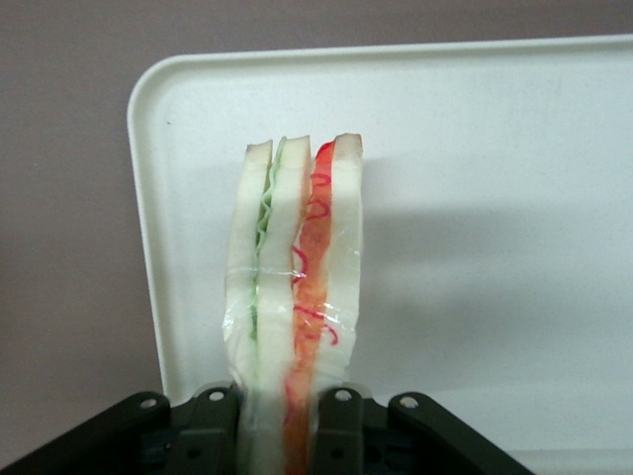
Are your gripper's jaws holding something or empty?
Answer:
Holding something
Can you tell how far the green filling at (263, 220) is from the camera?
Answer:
13.1 cm
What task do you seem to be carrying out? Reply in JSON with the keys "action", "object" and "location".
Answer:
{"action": "picking up or placing", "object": "wrapped sandwich", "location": "white tray"}
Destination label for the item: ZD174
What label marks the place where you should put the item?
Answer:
ZD174
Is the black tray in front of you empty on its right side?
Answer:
The tray is white, not black, and its right side is empty.
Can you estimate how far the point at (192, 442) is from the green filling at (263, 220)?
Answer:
6.9 cm
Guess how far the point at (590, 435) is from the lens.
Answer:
25.2 cm
